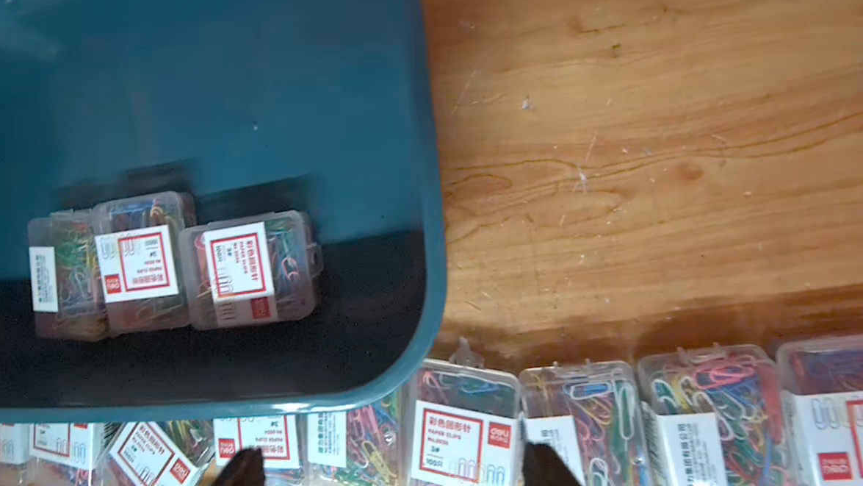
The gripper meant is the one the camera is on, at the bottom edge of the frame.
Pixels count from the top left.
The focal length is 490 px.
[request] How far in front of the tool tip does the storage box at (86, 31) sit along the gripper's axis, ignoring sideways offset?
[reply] approximately 253 mm
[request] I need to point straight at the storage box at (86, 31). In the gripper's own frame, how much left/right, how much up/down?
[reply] left by 196 mm, then up by 34 mm
